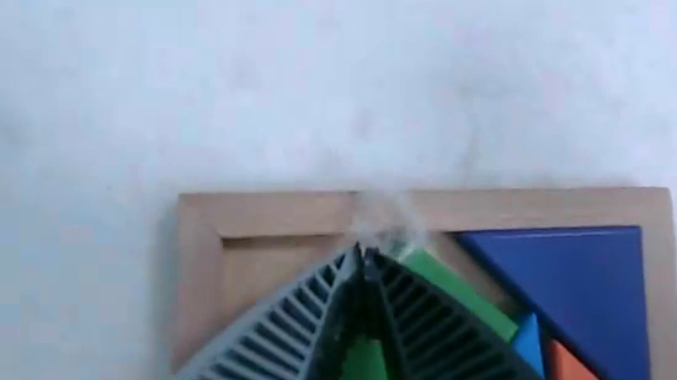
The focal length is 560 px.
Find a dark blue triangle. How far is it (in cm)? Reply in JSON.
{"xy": [572, 283], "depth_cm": 12.5}
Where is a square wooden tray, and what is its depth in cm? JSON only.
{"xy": [431, 207], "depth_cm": 12.1}
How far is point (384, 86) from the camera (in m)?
0.126
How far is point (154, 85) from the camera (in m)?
0.117
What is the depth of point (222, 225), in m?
0.112
